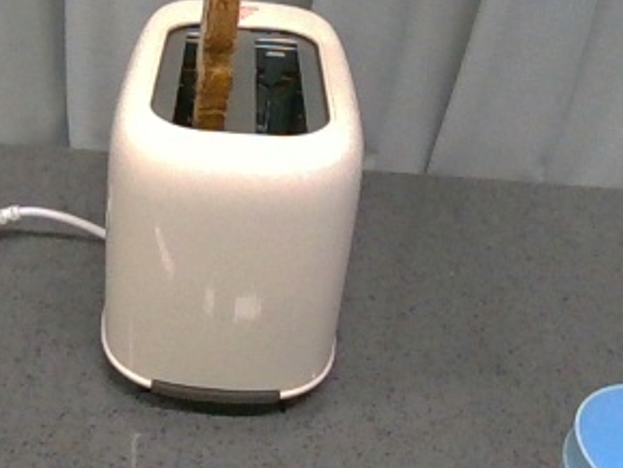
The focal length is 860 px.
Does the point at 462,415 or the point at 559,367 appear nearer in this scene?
the point at 462,415

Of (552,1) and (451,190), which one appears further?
(451,190)

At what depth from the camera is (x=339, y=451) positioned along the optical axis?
0.478 m

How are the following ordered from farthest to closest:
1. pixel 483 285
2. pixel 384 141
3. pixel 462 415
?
pixel 384 141
pixel 483 285
pixel 462 415

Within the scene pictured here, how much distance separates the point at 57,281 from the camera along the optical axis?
566 mm

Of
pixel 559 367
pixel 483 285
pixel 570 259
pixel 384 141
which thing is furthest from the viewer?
pixel 384 141

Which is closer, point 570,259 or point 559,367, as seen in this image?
point 559,367

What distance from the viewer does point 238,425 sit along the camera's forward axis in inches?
18.95

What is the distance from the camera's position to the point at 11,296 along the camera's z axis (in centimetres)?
54.7

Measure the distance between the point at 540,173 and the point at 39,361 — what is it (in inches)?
17.99

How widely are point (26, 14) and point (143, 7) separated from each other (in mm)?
96

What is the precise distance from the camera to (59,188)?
26.26 inches

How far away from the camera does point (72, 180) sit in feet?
2.227

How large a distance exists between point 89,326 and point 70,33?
10.35 inches

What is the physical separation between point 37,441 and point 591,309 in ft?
1.271

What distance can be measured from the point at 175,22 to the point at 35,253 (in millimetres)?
197

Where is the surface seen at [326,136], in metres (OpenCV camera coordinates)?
(0.006, -0.047, 0.427)

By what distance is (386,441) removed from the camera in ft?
1.607

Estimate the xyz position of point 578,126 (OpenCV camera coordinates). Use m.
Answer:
(0.216, -0.088, 0.742)

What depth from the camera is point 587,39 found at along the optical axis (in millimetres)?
699

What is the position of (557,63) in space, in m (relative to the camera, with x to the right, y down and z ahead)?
(0.187, -0.132, 0.697)

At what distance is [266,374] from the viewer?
1.553ft

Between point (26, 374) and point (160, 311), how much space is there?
106 millimetres
